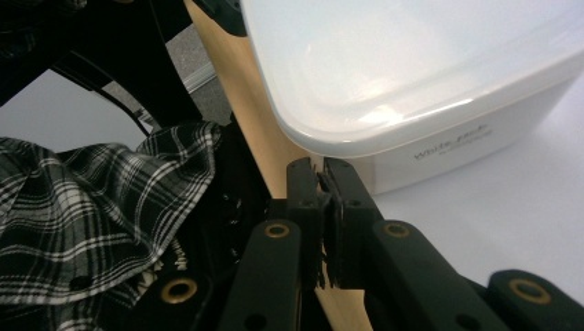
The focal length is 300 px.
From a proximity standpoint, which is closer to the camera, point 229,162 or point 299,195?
point 299,195

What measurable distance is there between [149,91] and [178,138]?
0.211 m

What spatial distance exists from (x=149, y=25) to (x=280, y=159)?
0.294 m

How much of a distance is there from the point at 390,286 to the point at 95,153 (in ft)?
1.061

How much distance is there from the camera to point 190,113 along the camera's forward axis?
47.0cm

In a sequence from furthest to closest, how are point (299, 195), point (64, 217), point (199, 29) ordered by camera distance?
1. point (199, 29)
2. point (64, 217)
3. point (299, 195)

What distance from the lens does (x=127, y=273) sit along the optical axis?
18.9 centimetres

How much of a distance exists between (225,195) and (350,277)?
6.91 inches

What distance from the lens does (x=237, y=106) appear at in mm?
228

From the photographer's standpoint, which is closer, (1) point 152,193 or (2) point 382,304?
(2) point 382,304

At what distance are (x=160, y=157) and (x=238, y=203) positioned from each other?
7.5 cm

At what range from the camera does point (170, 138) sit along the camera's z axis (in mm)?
257

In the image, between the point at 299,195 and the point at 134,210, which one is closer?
the point at 299,195

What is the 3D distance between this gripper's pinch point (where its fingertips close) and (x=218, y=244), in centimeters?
12.1

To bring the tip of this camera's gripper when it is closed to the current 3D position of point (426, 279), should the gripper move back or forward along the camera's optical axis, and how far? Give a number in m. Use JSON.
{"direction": "back", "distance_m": 0.059}

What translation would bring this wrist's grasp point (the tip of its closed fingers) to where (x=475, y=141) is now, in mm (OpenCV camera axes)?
(74, -17, 21)

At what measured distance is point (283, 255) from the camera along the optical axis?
0.202 feet

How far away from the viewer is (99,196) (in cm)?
25.3

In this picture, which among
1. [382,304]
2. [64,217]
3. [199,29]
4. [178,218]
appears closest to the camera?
[382,304]

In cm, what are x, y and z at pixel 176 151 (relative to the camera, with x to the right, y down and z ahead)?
(-9.7, -1.2, 25.3)

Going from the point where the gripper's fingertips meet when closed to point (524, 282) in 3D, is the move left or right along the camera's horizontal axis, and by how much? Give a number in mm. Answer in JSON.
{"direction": "right", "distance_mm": 34}

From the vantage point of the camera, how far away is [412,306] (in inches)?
1.95

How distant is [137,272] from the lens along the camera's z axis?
18.9cm

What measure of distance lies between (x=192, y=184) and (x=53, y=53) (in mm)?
257

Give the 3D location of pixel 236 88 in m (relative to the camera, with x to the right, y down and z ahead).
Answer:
(-0.044, -0.060, 0.236)

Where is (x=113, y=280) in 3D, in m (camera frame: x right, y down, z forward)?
(-0.114, 0.074, 0.191)

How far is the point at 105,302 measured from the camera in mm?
192
